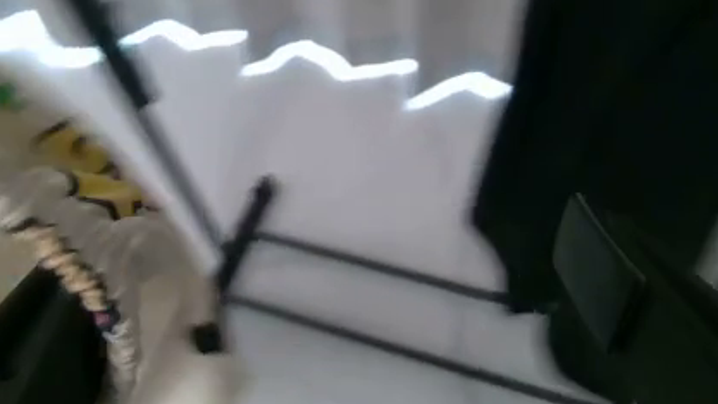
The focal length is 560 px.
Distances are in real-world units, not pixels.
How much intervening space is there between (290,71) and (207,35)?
242 mm

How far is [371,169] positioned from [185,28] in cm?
61.4

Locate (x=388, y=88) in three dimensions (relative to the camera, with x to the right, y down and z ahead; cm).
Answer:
(5.9, -24.1, 120.8)

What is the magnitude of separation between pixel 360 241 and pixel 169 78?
609 millimetres

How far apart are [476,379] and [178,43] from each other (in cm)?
100.7

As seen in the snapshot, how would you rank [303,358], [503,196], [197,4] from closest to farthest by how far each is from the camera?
[503,196]
[303,358]
[197,4]

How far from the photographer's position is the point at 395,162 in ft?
3.72

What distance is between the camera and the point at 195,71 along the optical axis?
1.28m

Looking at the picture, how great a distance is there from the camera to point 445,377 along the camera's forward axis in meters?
0.93

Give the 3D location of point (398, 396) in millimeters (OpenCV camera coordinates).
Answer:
(65, 324, 918)

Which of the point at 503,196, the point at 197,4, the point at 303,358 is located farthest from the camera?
the point at 197,4

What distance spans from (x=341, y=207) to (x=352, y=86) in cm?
28.5

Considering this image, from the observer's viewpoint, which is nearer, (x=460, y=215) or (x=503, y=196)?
(x=503, y=196)

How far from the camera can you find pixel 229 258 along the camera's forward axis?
40.77 inches

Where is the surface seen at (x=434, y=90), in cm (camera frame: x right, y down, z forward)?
(15.5, -23.3, 119.4)

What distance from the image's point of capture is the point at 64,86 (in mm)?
1298

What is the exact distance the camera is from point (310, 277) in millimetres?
1046

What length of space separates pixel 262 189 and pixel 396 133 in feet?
0.98

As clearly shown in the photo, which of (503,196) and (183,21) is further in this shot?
(183,21)

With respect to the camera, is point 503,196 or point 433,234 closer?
point 503,196

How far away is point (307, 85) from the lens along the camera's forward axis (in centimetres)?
123.8

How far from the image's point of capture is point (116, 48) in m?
0.63

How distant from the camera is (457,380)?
92.5 cm
